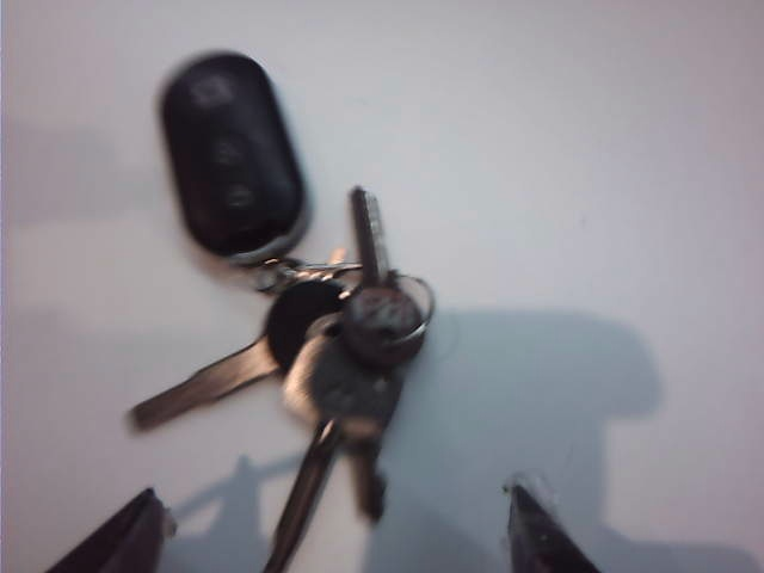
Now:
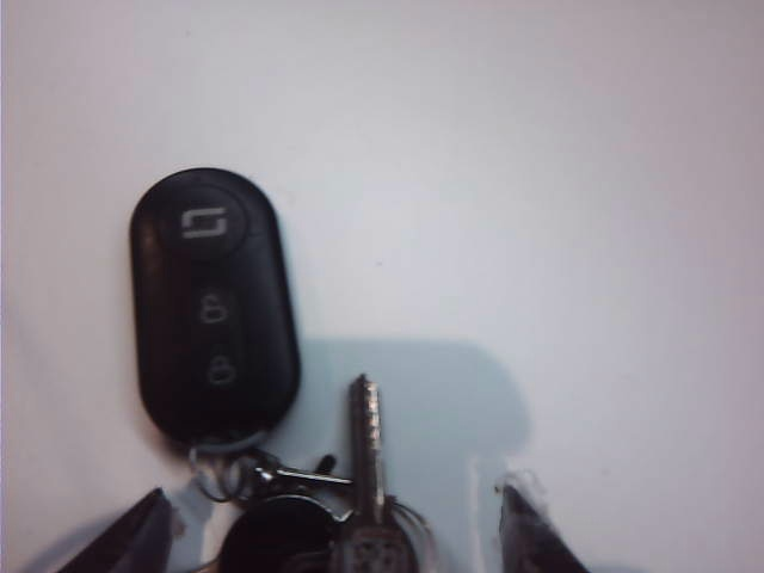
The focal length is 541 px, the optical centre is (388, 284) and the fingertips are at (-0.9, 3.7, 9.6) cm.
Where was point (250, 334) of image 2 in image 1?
[257, 166]
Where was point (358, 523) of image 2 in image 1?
[366, 285]
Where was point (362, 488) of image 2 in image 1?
[366, 264]
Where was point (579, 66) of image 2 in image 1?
out of view
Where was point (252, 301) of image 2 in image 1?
[255, 141]
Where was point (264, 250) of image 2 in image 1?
[259, 103]
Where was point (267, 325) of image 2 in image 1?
[270, 157]
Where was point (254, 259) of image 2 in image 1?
[252, 110]
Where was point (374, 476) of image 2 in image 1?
[375, 254]
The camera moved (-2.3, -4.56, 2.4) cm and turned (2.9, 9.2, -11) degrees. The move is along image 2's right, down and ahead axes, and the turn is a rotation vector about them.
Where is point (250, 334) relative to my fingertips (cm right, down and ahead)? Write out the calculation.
Match in image 1: (257, 166)
Lens distortion: small
Without the rotation = (257, 166) rotated by (-2.9, -9.2, 11) degrees = (187, 157)
Parallax in y = 157 - 334 = -177 px
Pixels from centre = 157 - 284 = -127 px
Depth = (focal length * move down - pixels from centre * move ahead) / parallax = (541 * (-4.56) - (-127) * 2.4) / (-177) = (-2466.96 - (-304.8)) / (-177) = -2162.16 / (-177) = 12.2 cm
Right of the camera = (x - centre x) * depth / focal length = (250 - 388) * 12.2 / 541 = -3.1 cm
Down from the camera = (y - centre y) * depth / focal length = (334 - 284) * 12.2 / 541 = 1.1 cm
From the fingertips = (right, down, depth) - fingertips = (-3.1, 1.1, 12.2) - (-0.9, 3.7, 9.6) = (-2.2, -2.6, 2.6) cm
Between the fingers? no
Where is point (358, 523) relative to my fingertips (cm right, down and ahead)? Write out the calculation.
Match in image 1: (366, 285)
Lens distortion: small
Without the rotation = (366, 285) rotated by (-2.9, -9.2, 11) degrees = (276, 300)
Parallax in y = 300 - 523 = -223 px
Pixels from centre = 300 - 284 = 16 px
Depth = (focal length * move down - pixels from centre * move ahead) / parallax = (541 * (-4.56) - 16 * 2.4) / (-223) = (-2466.96 - 38.4) / (-223) = -2505.36 / (-223) = 11.2 cm
Right of the camera = (x - centre x) * depth / focal length = (358 - 388) * 11.2 / 541 = -0.6 cm
Down from the camera = (y - centre y) * depth / focal length = (523 - 284) * 11.2 / 541 = 4.9 cm
From the fingertips = (right, down, depth) - fingertips = (-0.6, 4.9, 11.2) - (-0.9, 3.7, 9.6) = (0.3, 1.2, 1.6) cm
Between the fingers? no
